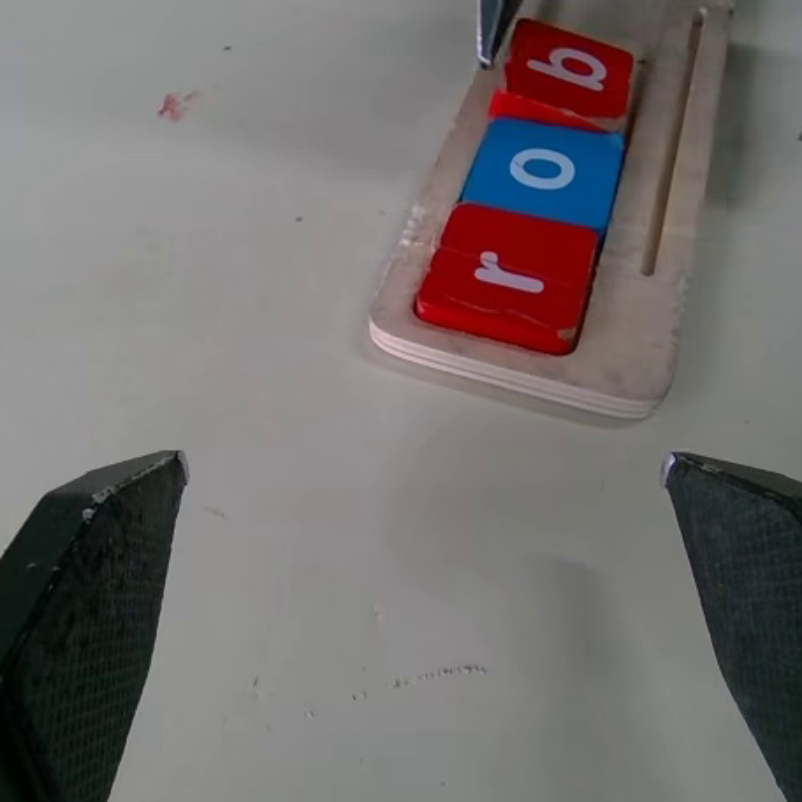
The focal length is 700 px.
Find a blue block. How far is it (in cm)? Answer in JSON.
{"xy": [533, 167], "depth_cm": 15.1}
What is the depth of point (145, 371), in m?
0.137
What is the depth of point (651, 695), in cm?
10.6
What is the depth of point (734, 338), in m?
0.139
